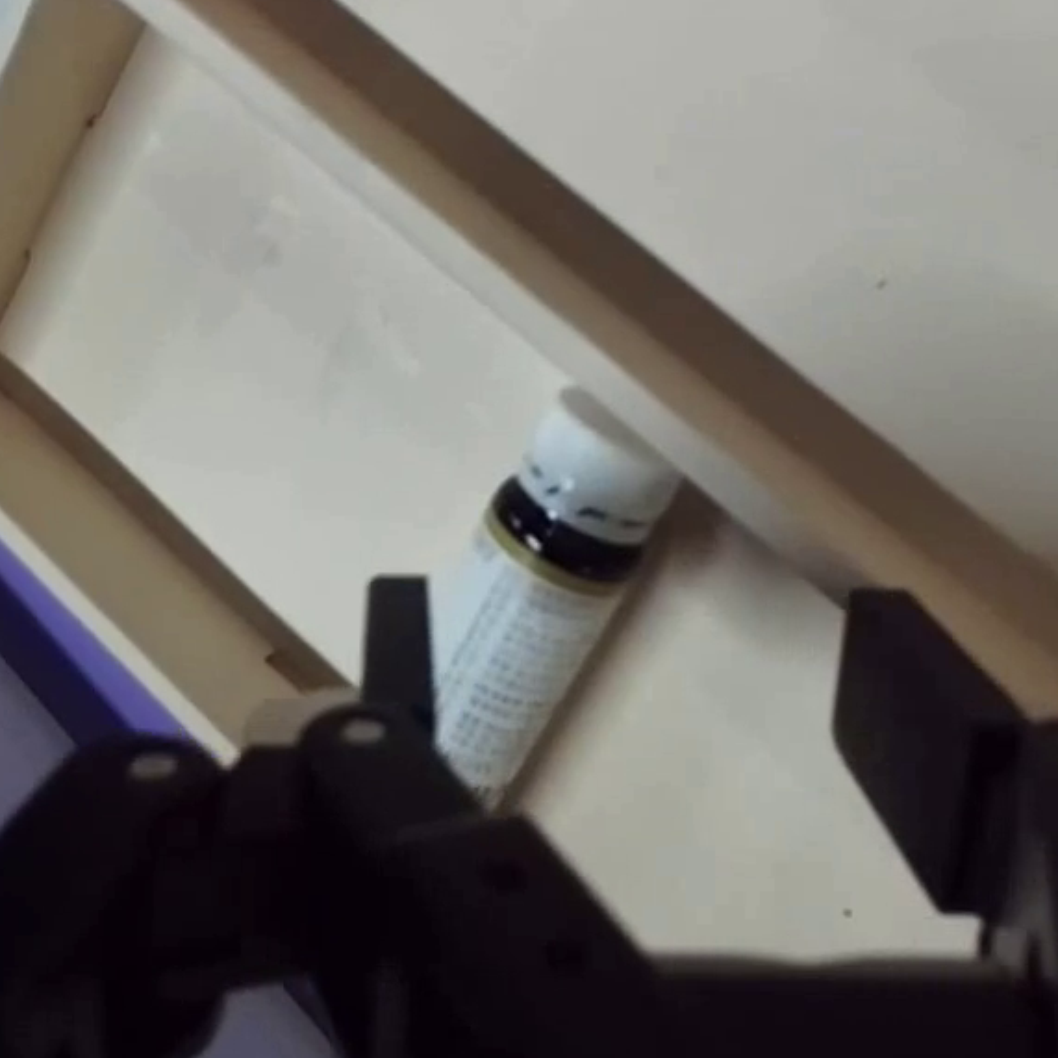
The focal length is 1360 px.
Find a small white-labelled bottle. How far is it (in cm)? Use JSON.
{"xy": [575, 508], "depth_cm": 19.3}
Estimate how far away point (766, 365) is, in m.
0.194
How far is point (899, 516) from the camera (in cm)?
19.0
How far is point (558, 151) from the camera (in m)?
0.200
